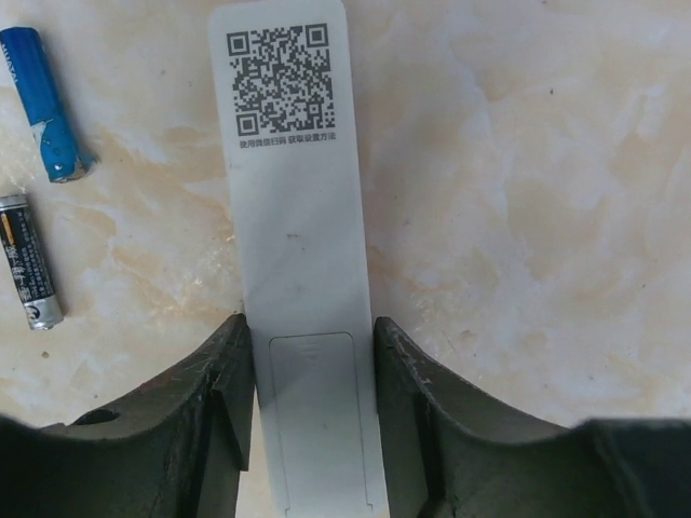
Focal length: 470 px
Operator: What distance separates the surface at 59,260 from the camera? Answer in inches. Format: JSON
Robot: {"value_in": 5.8}
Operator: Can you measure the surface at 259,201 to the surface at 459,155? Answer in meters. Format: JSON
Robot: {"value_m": 0.063}
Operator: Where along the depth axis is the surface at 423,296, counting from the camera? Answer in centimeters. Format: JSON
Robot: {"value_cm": 15.2}
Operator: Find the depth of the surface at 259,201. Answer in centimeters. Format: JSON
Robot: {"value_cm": 12.3}
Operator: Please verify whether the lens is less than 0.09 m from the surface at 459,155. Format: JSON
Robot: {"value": false}
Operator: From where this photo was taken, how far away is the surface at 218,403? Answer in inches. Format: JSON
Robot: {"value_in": 3.4}
